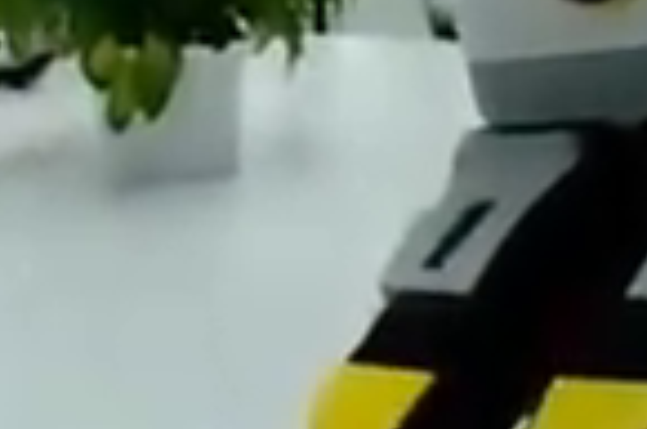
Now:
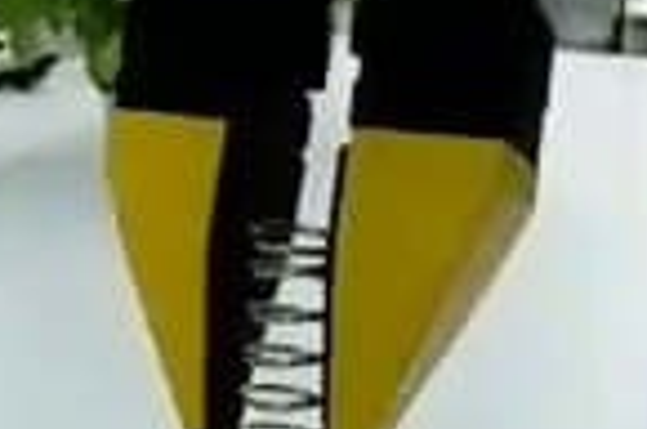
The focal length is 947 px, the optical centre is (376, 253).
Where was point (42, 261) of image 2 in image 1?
[37, 251]
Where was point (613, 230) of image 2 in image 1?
hidden
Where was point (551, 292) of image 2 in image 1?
hidden
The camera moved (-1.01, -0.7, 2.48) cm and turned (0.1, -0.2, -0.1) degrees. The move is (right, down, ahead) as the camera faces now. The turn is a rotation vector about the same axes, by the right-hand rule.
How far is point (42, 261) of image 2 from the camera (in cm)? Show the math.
Same point in image 1: (37, 251)
Lens distortion: too large to triangulate
Depth ≈ 65.6 cm
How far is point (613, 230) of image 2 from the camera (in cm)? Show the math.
Same point in image 1: hidden, so can't triangulate
Depth ≈ 74.3 cm
